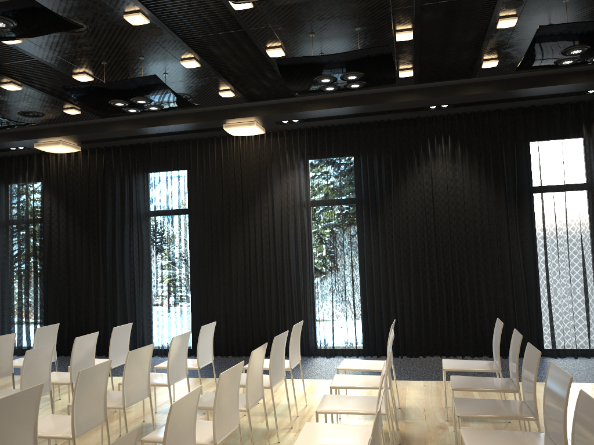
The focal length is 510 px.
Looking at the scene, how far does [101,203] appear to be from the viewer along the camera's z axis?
847cm

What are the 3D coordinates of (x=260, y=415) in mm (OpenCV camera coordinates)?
(-354, 1886, 5016)

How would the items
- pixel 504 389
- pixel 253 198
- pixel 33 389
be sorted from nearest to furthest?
pixel 33 389 < pixel 504 389 < pixel 253 198

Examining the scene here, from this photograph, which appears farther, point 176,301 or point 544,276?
point 176,301

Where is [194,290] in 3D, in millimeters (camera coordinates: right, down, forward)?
(-1607, 1055, 8031)

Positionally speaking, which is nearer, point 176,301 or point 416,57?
point 416,57

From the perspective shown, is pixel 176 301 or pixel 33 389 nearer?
pixel 33 389

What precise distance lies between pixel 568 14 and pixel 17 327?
904cm

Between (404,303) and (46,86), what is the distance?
17.8ft

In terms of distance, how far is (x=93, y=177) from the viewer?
8642mm

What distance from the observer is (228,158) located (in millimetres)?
8077

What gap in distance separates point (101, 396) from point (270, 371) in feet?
4.45

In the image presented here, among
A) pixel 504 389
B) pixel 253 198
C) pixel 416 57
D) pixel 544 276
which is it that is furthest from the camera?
pixel 253 198

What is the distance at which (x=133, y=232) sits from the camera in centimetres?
835

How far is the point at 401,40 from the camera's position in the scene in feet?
16.7

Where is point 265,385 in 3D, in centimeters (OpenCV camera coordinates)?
(-26, 138, 435)

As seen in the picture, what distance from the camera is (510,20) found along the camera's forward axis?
15.6 feet

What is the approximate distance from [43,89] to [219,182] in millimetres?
2825

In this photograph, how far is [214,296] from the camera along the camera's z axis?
802cm

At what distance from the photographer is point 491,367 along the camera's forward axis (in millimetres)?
4638

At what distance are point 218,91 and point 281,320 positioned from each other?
3480mm

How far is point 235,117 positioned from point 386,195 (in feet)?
8.02

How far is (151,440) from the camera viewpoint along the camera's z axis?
3132mm
